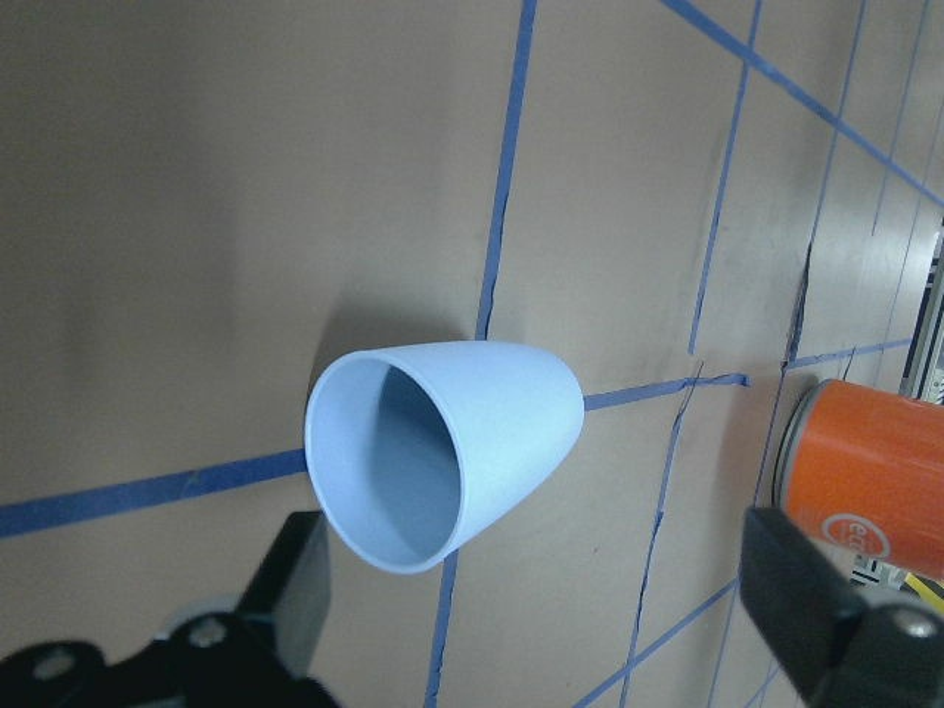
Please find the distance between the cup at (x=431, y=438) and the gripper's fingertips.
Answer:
Looks like 5.9 in.
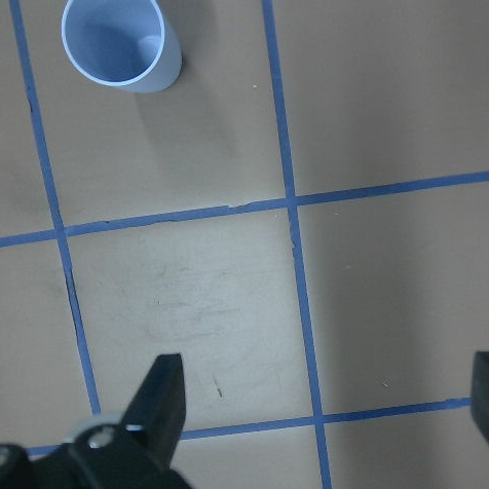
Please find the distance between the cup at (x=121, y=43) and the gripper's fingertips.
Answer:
Looks like 15.9 in.
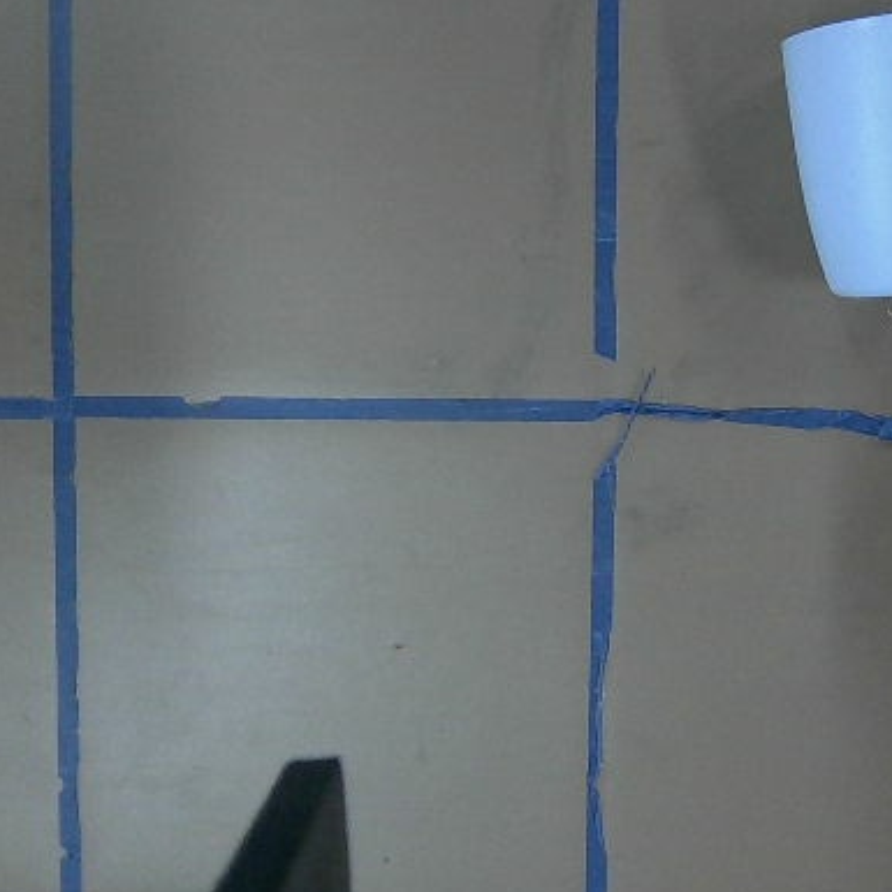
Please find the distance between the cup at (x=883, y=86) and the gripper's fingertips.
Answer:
Looks like 12.8 in.
